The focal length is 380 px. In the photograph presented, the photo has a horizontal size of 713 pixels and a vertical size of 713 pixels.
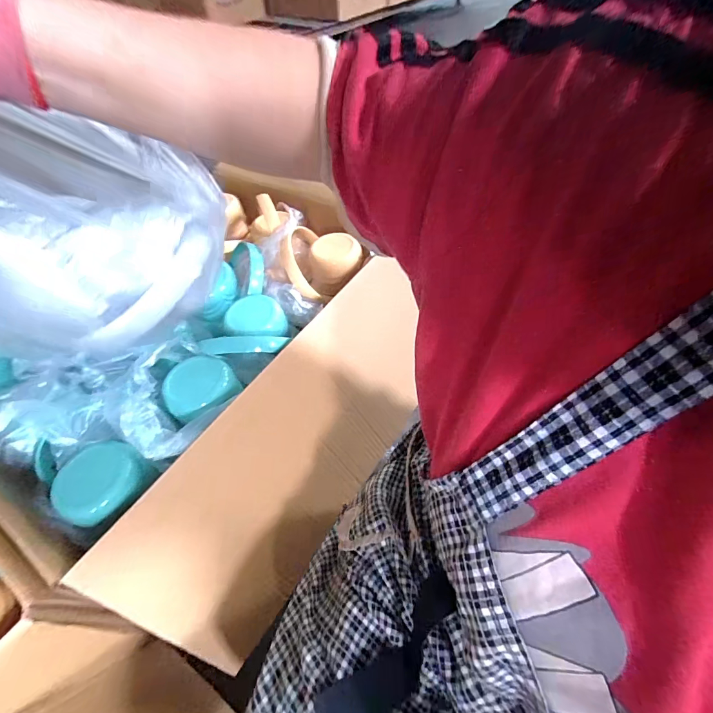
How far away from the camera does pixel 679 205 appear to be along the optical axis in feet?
0.429

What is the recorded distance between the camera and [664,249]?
0.136 m

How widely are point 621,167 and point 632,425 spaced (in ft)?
0.328

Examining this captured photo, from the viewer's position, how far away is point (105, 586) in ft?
1.297

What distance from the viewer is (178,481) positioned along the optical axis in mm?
450

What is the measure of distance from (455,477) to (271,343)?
39.9 centimetres

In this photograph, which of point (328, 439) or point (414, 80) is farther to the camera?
point (328, 439)

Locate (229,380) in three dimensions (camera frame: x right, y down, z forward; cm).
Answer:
(-18.7, 3.6, 55.4)

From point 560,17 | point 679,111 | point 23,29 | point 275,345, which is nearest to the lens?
point 679,111

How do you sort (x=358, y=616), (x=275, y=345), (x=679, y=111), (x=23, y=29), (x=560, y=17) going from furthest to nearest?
1. (x=275, y=345)
2. (x=358, y=616)
3. (x=23, y=29)
4. (x=560, y=17)
5. (x=679, y=111)

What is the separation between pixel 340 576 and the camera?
37.3 cm

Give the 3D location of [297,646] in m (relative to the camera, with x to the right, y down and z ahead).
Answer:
(-0.054, 0.264, 0.342)

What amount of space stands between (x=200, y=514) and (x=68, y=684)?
0.225 meters

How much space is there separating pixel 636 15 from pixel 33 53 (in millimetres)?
264

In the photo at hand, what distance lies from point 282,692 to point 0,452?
1.497 feet

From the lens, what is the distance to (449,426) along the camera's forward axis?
0.241 metres

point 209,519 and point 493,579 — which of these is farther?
point 209,519

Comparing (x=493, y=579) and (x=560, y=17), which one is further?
(x=493, y=579)

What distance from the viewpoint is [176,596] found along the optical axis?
43.8 centimetres

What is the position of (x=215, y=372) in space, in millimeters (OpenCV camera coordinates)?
(-207, 23, 553)

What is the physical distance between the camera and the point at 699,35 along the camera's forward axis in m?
0.120

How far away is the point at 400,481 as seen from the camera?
434 millimetres

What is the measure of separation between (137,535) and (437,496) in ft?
1.182
